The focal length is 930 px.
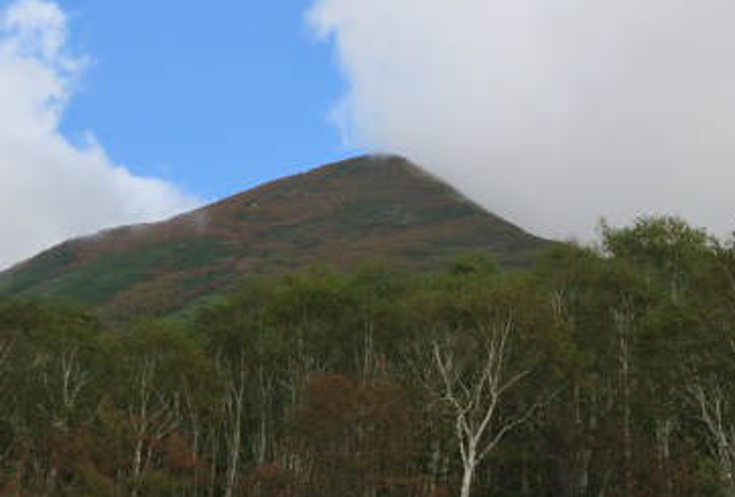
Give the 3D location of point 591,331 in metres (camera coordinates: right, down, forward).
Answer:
(10.61, 3.95, 43.49)

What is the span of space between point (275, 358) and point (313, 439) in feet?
40.2

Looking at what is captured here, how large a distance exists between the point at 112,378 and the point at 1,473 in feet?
22.5

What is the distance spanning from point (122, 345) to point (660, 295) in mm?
26645

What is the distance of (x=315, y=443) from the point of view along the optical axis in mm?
37942

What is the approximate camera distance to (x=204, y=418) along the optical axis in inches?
1865

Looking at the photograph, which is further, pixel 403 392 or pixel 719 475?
pixel 403 392

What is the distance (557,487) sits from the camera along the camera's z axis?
132ft

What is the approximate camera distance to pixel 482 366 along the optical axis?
39.0 metres

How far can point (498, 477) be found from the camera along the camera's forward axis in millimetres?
42492

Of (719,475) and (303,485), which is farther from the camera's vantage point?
(303,485)

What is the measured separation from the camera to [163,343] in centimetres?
4513

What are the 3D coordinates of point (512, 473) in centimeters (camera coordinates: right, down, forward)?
(672, 1043, 4268)

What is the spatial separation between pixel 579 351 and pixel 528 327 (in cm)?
450

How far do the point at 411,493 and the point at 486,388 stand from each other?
7.64m

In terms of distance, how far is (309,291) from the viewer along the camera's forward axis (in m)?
49.4

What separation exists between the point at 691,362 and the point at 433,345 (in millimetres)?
10267

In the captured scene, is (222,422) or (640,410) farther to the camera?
(222,422)

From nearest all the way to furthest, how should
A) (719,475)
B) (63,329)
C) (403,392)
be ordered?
1. (719,475)
2. (403,392)
3. (63,329)

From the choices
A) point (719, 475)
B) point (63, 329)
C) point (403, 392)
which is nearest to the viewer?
point (719, 475)

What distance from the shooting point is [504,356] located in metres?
37.7

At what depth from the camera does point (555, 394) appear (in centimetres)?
4049

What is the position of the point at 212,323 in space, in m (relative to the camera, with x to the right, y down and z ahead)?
(-8.58, 4.17, 51.75)
